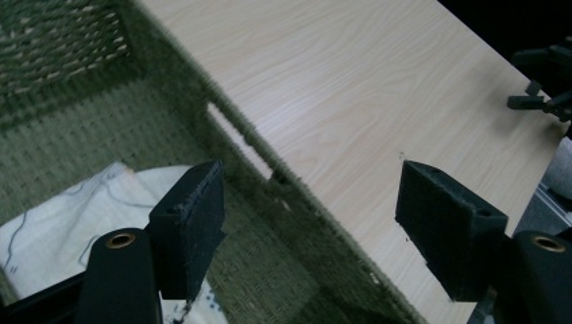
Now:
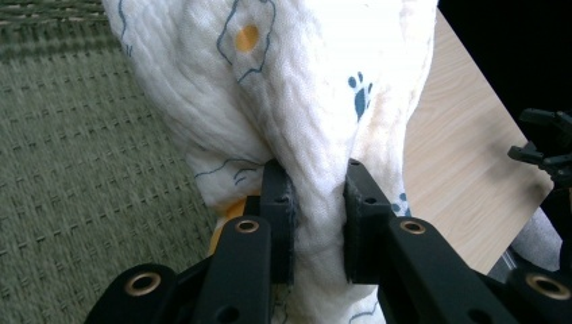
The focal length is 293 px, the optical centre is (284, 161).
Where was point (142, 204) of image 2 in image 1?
hidden
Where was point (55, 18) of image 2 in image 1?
[1, 95]
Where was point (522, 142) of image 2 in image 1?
[523, 84]
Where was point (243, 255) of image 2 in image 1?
on the gripper
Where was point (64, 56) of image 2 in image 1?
[17, 129]
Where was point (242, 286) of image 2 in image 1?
on the gripper
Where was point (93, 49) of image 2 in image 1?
[46, 114]
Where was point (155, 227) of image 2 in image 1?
hidden
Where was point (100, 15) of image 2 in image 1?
[44, 80]
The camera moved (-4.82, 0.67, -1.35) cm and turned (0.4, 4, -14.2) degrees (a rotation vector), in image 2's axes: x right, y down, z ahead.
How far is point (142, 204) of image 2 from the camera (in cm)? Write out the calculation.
Same point in image 1: hidden, so can't triangulate
Estimated depth ~ 24.9 cm
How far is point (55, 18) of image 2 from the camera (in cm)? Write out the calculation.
Same point in image 1: (1, 95)
Lens distortion: small
Corrected for the turn = (1, 95) rotated by (-0.4, -4, 14.2) degrees = (-13, 18)
Disparity in x = -13 - 55 = -68 px
Pixels from centre = -13 - 284 = -297 px
Depth = (focal length * move right - pixels from centre * move ahead) / disparity = (293 * (-4.82) - (-297) * (-1.35)) / (-68) = (-1412.26 - 400.95) / (-68) = -1813.21 / (-68) = 26.7 cm
